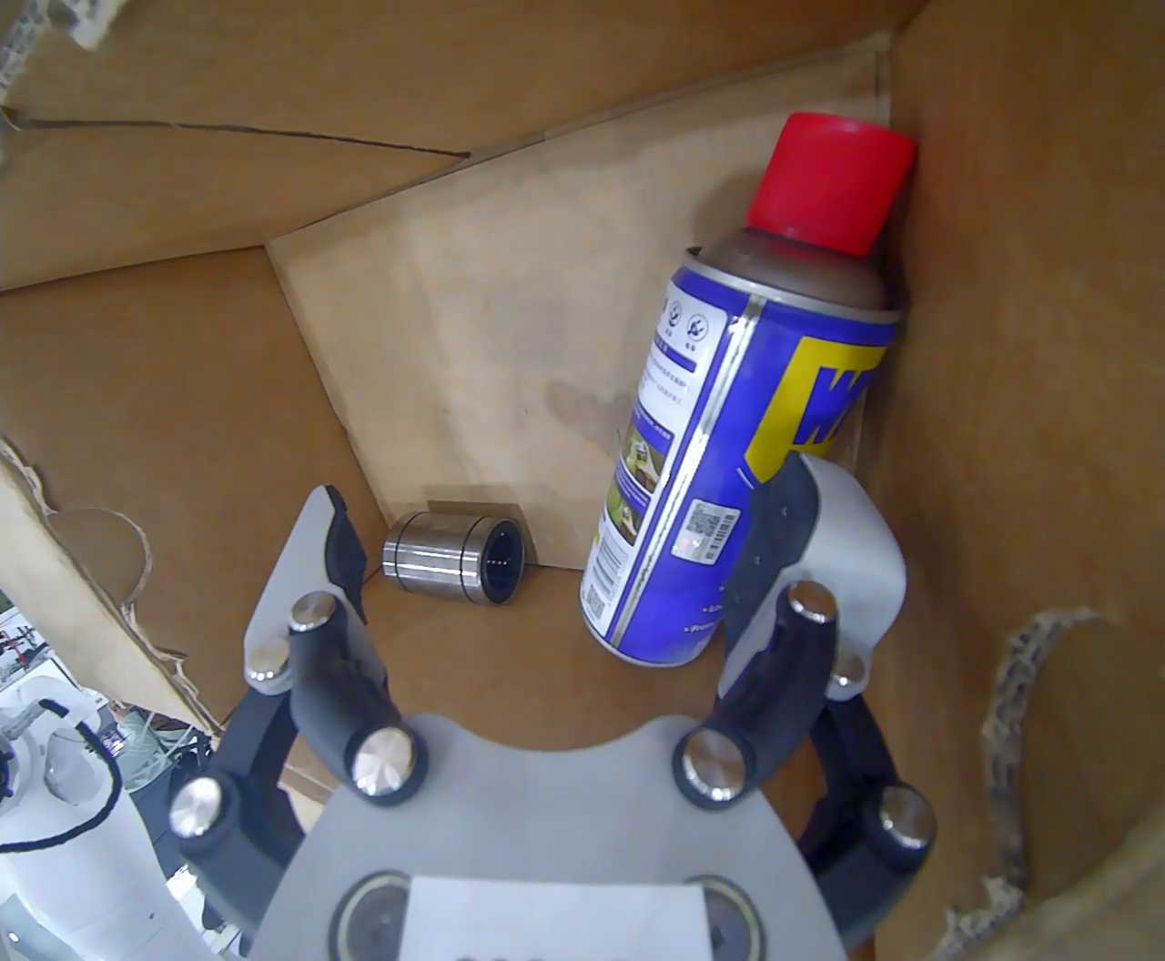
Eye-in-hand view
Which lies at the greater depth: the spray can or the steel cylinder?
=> the steel cylinder
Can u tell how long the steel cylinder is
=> about 0.086 m
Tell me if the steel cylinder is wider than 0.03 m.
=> yes
